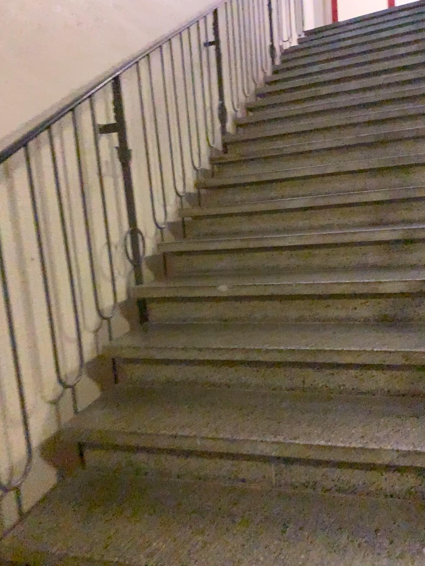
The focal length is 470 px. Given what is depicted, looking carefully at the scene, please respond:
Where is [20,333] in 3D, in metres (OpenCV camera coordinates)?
(-0.63, 0.19, 1.55)

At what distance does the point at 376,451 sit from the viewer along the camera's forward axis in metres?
1.21

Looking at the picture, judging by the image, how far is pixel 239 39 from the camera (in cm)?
396

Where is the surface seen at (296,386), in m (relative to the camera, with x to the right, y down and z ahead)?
(0.29, 0.37, 1.59)

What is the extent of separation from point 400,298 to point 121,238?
4.14 feet

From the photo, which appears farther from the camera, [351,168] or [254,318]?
[351,168]

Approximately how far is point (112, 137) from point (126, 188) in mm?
246

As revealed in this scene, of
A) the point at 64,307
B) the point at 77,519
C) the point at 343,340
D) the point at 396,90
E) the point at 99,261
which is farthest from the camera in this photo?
the point at 396,90

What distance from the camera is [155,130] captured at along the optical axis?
2.56m

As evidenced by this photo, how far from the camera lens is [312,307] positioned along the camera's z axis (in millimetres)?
1854

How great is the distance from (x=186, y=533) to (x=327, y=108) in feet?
10.0

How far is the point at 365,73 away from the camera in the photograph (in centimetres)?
383

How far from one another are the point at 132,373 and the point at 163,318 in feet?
1.00

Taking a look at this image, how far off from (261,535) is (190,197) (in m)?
2.04

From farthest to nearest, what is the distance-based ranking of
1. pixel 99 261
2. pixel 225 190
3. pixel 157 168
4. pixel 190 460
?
pixel 225 190 > pixel 157 168 > pixel 99 261 > pixel 190 460

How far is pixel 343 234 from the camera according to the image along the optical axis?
2.07 m

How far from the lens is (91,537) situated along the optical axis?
1185mm

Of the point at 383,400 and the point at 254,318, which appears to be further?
the point at 254,318

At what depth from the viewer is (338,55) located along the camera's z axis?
4.42 meters

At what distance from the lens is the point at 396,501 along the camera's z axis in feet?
4.00

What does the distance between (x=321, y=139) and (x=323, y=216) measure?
0.98 metres

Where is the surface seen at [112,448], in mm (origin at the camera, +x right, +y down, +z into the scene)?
(-315, 550, 1505)

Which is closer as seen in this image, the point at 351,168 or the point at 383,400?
the point at 383,400
